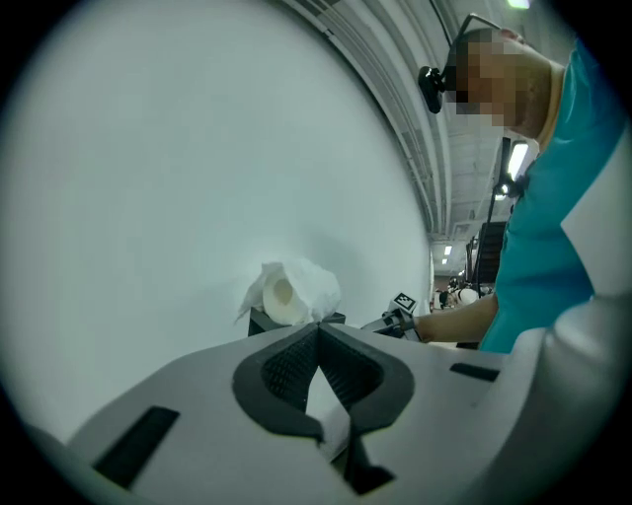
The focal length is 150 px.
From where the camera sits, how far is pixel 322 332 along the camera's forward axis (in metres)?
0.095

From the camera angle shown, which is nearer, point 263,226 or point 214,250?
point 214,250

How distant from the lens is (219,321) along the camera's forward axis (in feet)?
0.660

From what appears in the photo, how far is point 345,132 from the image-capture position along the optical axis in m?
0.515

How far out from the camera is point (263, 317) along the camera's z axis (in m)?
0.212

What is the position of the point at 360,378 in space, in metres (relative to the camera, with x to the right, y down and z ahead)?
(0.022, 0.066, 0.062)

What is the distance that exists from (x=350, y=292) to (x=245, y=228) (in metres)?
0.377

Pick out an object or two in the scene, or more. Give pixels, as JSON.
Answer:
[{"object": "full roll", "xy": [291, 291]}]

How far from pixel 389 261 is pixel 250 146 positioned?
0.825m

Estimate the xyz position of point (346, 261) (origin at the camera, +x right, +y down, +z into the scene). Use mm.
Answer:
(90, 33, 467)

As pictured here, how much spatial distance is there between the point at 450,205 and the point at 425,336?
261.1cm

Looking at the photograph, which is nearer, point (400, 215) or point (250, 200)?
point (250, 200)

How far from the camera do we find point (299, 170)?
0.336 m

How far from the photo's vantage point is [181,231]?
169mm

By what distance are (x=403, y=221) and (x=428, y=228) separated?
2587 mm

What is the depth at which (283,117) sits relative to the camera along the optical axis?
298mm

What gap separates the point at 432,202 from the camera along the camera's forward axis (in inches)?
79.76

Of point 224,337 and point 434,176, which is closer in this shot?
point 224,337
